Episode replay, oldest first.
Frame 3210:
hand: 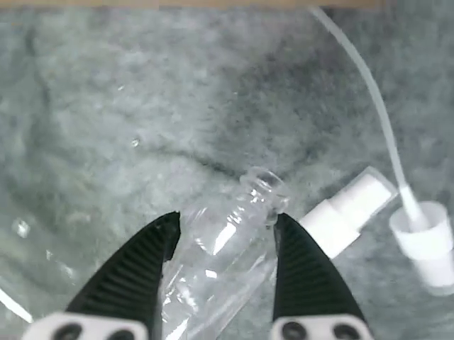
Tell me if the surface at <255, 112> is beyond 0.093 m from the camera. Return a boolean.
true
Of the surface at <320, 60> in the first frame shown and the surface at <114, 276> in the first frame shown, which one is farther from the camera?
That would be the surface at <320, 60> in the first frame shown.
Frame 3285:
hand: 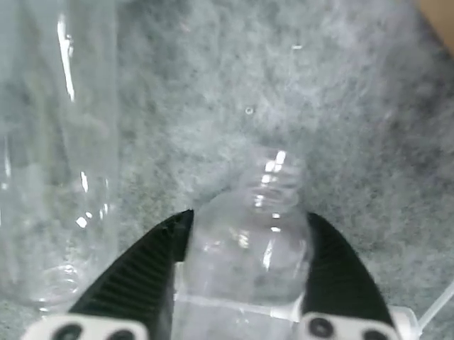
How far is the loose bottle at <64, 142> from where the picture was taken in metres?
0.130 m, roughly.
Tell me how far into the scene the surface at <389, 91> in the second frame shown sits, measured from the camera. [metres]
I'd say 0.117 m.
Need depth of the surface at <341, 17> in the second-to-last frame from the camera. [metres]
Depth: 0.126 m.
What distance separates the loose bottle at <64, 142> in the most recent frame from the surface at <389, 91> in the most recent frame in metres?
Somewhere around 0.126 m.
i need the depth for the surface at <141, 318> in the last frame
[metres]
It's roughly 0.082 m from the lens.
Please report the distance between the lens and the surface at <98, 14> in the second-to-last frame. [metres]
Around 0.133 m.
